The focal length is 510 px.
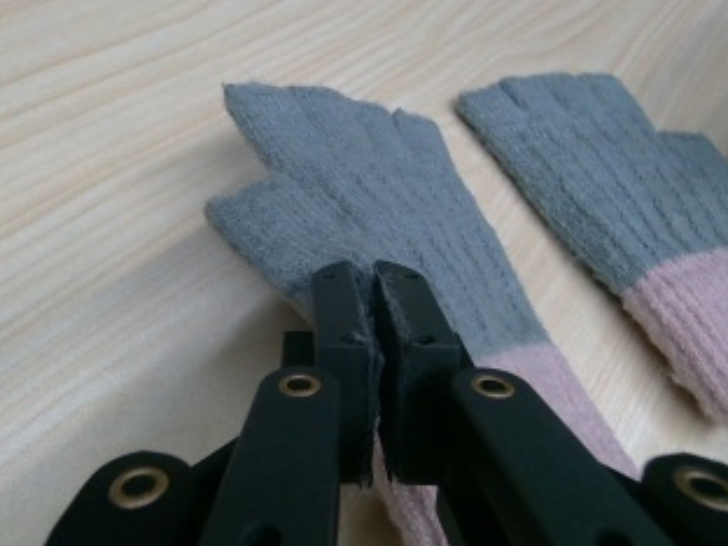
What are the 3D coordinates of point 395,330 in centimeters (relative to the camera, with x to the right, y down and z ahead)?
(0.5, 1.0, 8.5)

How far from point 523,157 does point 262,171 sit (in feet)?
0.349

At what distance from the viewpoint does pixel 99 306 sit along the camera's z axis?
136 millimetres

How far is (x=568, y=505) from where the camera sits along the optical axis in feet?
0.173

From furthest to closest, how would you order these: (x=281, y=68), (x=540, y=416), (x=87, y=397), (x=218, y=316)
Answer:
(x=281, y=68) > (x=218, y=316) > (x=87, y=397) > (x=540, y=416)

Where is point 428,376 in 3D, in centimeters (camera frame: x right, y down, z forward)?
(1.0, 1.6, 8.0)

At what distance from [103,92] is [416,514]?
16.8cm

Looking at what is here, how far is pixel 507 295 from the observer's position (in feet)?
0.577

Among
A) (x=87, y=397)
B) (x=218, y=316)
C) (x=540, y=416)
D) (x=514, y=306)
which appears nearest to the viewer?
(x=540, y=416)

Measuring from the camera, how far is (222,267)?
153mm

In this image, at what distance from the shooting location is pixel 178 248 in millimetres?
152

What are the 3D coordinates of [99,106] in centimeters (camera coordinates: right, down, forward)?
(-9.3, -5.8, 16.9)

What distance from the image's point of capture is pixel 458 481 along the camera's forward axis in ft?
0.244

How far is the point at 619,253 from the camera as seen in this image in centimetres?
19.4

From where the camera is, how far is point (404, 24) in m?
0.243

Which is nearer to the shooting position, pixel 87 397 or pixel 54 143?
pixel 87 397

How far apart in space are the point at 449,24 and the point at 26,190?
8.08 inches

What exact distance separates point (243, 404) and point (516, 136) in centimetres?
15.6

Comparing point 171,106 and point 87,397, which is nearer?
point 87,397

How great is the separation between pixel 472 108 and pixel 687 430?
14.2 centimetres

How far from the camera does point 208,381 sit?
0.445 feet

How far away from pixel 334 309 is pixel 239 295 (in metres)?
0.067

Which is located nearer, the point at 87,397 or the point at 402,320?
the point at 402,320
